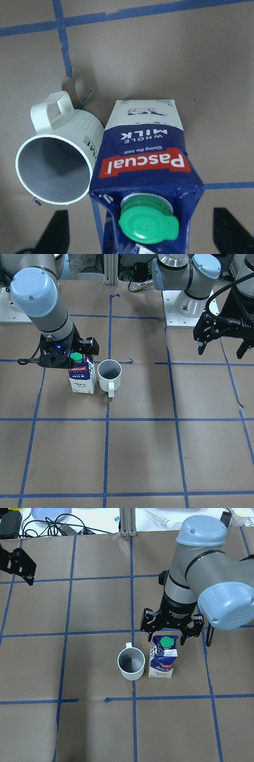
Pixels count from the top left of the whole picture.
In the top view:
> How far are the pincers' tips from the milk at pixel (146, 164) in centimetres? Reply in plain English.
The milk at pixel (146, 164) sits 3 centimeters from the gripper's fingertips.
